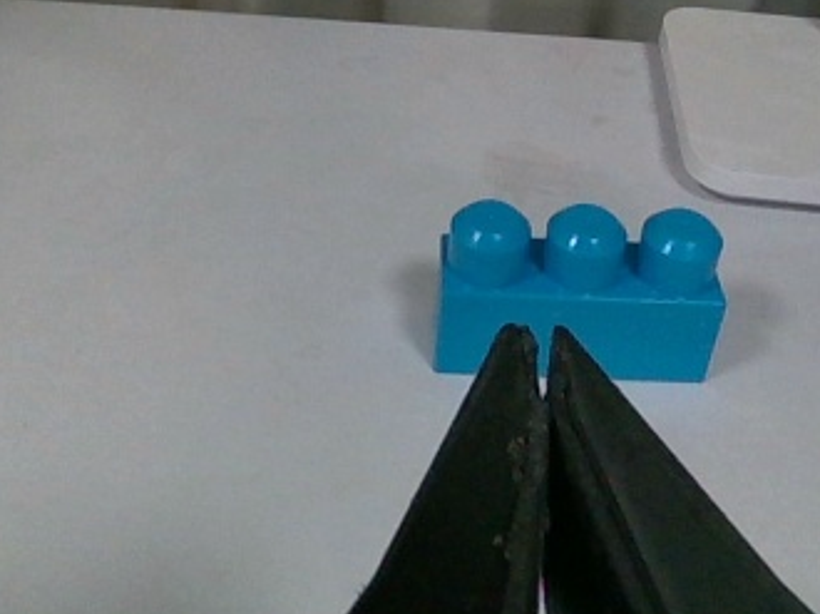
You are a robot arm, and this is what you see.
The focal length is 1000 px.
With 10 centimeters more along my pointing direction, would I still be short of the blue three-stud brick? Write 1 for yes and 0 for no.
1
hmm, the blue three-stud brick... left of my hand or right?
The answer is right.
